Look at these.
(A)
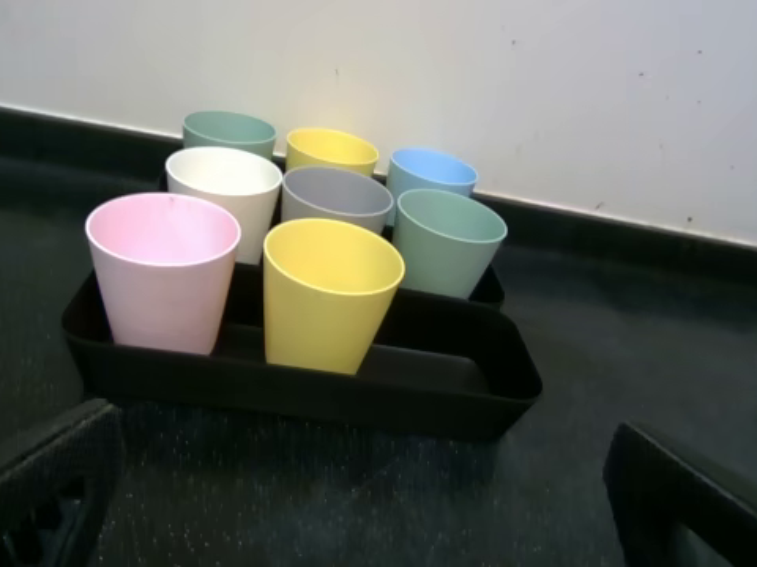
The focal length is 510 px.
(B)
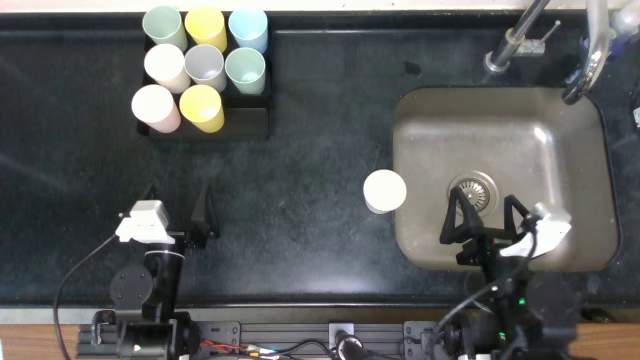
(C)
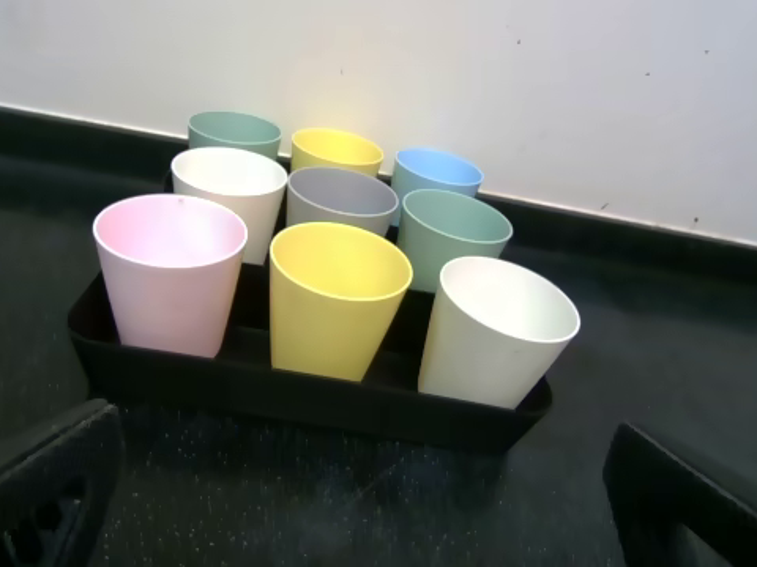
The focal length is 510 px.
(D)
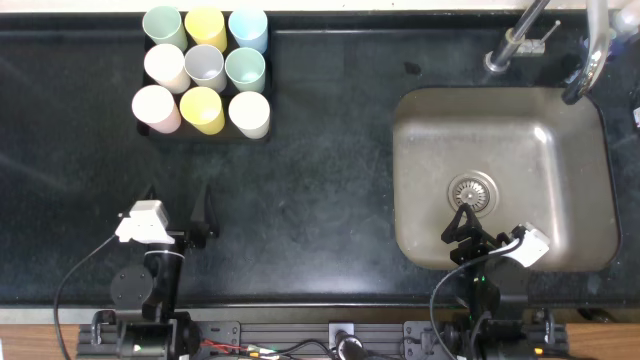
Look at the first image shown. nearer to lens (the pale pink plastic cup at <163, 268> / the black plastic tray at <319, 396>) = The pale pink plastic cup
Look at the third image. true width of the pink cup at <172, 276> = 7 cm
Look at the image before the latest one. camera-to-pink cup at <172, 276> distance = 24 cm
